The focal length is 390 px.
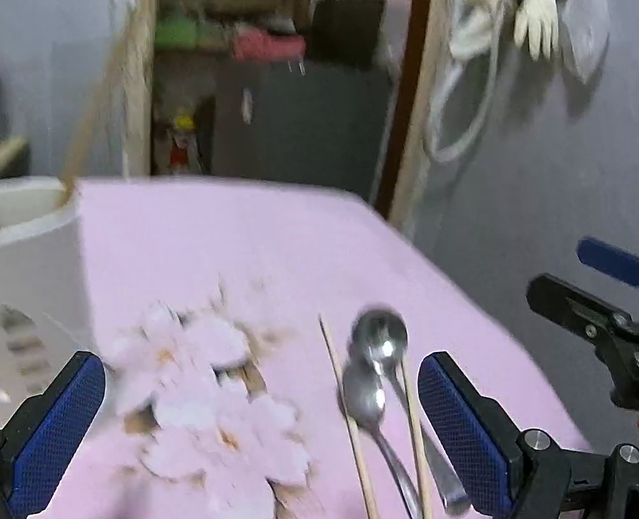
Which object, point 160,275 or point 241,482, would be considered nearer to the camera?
point 241,482

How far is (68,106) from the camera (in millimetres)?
598

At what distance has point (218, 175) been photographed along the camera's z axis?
1556 mm

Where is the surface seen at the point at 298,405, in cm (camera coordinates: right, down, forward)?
(-1.0, 8.8, 22.5)

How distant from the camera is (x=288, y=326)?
28.6 centimetres

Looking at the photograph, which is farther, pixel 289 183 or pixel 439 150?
pixel 289 183

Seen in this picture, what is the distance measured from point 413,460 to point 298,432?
7.0cm

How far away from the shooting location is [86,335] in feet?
0.51

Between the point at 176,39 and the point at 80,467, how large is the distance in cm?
187.7

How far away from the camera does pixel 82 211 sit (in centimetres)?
35.6

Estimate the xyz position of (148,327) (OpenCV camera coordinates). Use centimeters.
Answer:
(-11.7, 4.8, 24.8)

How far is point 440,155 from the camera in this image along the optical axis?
3.040 feet

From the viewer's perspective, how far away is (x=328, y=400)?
0.23 metres

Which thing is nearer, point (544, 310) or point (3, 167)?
point (544, 310)

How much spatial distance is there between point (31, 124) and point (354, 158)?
1046 mm

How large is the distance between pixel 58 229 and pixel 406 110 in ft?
3.35

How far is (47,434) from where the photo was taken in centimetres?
6.2

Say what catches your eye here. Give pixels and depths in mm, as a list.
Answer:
- pink-clothed worktop (256, 231): 393 mm
